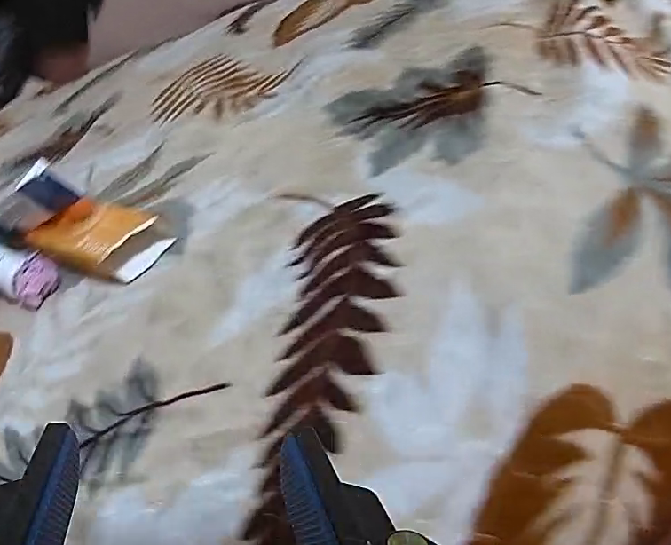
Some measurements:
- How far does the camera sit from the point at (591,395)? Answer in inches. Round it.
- The estimated depth of the point at (591,395) from the camera is 8 inches.
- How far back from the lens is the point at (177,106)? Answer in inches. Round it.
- The estimated depth of the point at (177,106) from the camera is 19 inches.
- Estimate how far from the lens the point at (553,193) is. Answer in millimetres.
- The distance from the camera to the point at (553,193) is 279 millimetres.
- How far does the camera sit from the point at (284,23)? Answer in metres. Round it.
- Looking through the camera, the point at (284,23) is about 0.57 metres away.
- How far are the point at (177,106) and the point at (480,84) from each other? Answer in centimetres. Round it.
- The straight-line distance between the point at (177,106) and the point at (480,84) is 27 centimetres.
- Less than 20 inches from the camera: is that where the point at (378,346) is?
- Yes.
